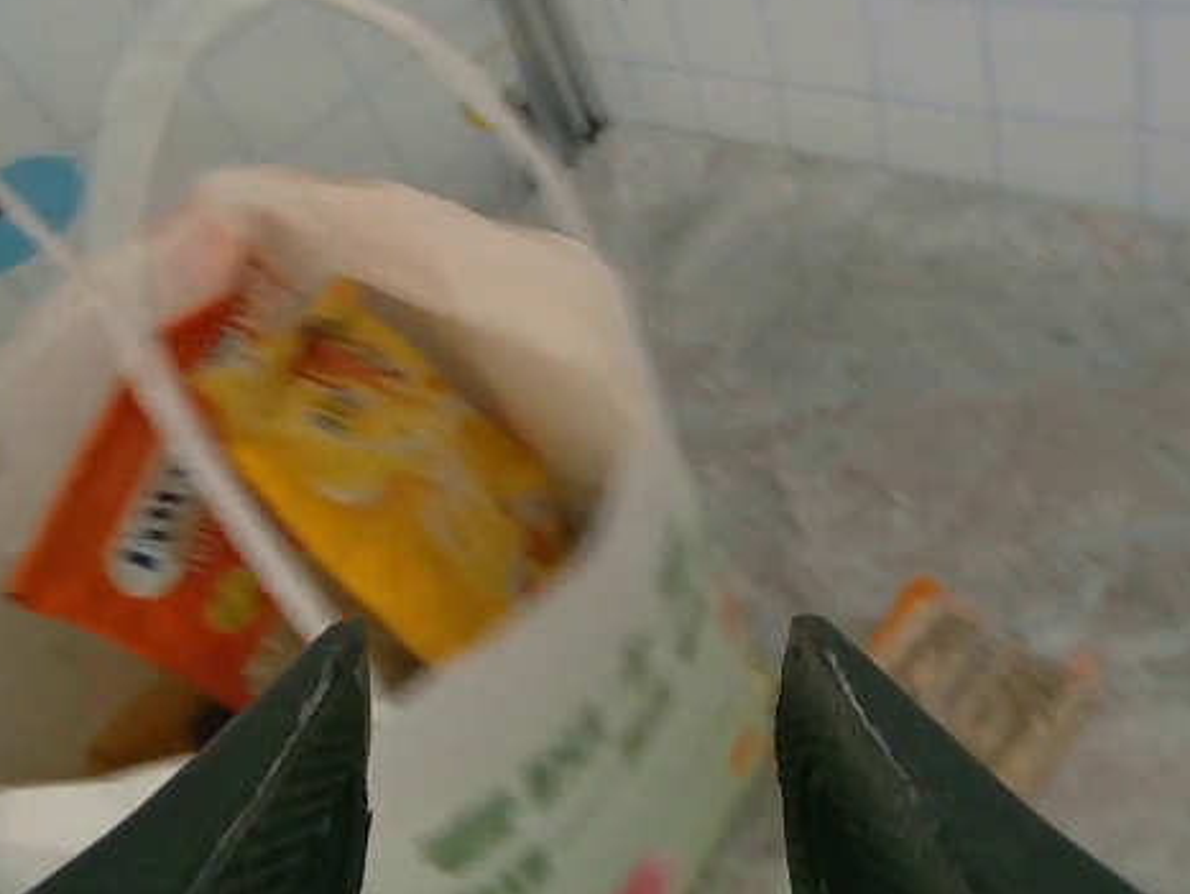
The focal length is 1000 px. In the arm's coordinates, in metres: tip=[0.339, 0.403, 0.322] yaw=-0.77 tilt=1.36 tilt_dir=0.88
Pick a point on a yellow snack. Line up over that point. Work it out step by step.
Yellow snack: at (381, 489)
Going straight down, the gripper lands: below the image
Offset right in the image ≈ -0.070 m
Offset up in the image ≈ 0.098 m
Image right, in the arm's axes = (cos(yaw), sin(yaw)) = (cos(-0.77), sin(-0.77)) = (0.718, -0.696)
Image up, in the arm's axes = (-sin(yaw), cos(yaw)) = (0.696, 0.718)
Move = offset right × image right + offset up × image up = -0.070 × (0.718, -0.696) + 0.098 × (0.696, 0.718) = (0.018, 0.119) m
New position = tip + move = (0.339, 0.403) + (0.018, 0.119) = (0.357, 0.522) m
Length of the move = √(0.018² + 0.119²) = 0.120 m
Lined up before the move (within 0.02 m)? 0.120 ≥ 0.02, so no
